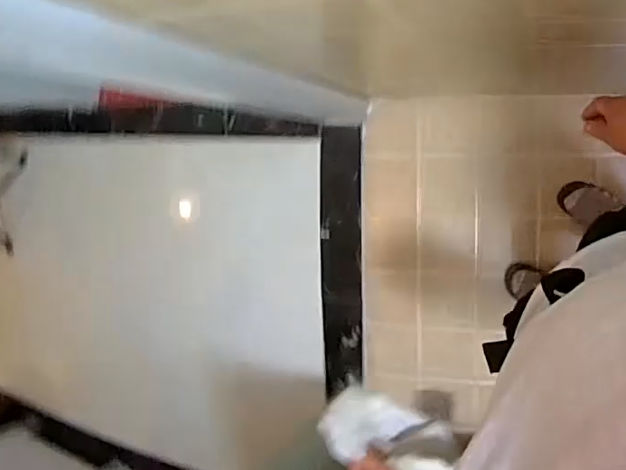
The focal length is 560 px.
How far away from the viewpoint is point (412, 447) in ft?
2.067

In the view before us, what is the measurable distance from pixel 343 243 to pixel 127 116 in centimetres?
79.8

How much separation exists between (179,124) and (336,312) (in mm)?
719

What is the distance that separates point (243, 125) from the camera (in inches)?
60.84

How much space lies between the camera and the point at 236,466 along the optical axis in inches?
67.54

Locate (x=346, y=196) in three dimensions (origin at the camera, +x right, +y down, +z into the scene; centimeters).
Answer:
(8.9, -10.2, 145.0)

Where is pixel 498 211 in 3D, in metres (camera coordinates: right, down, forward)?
(0.456, -0.052, 1.315)

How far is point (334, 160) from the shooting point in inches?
57.21

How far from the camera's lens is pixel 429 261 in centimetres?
139.6

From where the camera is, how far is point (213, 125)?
1.577m

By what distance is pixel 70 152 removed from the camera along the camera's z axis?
1.839m

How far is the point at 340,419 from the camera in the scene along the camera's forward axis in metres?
0.699

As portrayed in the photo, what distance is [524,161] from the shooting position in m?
1.280

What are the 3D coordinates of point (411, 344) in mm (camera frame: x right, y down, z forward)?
(251, 294, 1438)
